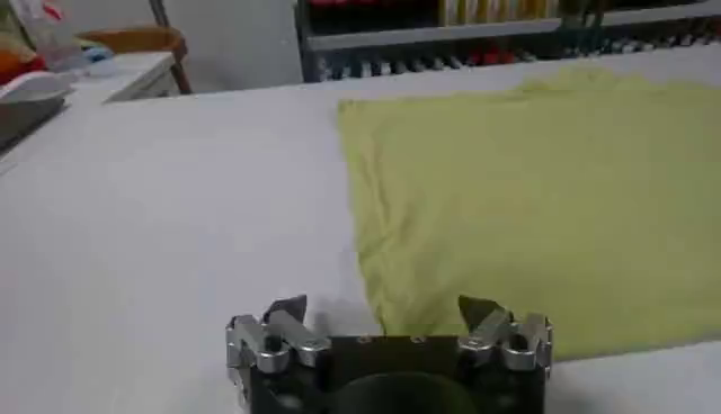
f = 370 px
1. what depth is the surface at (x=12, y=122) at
53.4 cm
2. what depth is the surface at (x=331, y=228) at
30.6 cm
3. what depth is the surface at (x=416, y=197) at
33.2 cm
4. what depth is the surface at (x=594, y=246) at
26.8 cm
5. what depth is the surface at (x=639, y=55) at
65.4 cm
